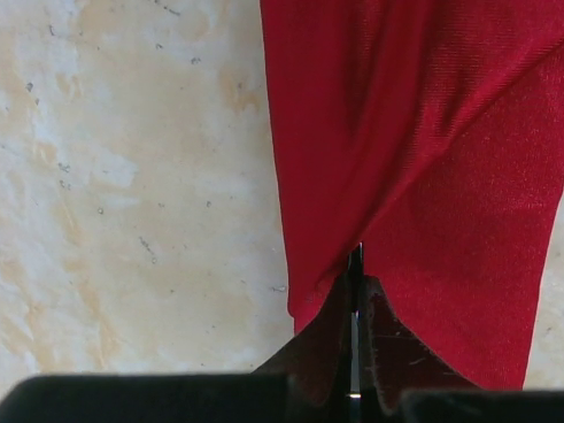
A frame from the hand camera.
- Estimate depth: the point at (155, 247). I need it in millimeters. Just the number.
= 194
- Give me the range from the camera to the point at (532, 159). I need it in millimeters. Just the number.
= 132
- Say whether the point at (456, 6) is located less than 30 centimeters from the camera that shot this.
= Yes
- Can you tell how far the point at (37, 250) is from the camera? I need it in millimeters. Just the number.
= 212
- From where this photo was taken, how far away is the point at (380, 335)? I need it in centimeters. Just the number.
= 9.5
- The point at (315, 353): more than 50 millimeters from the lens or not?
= Yes
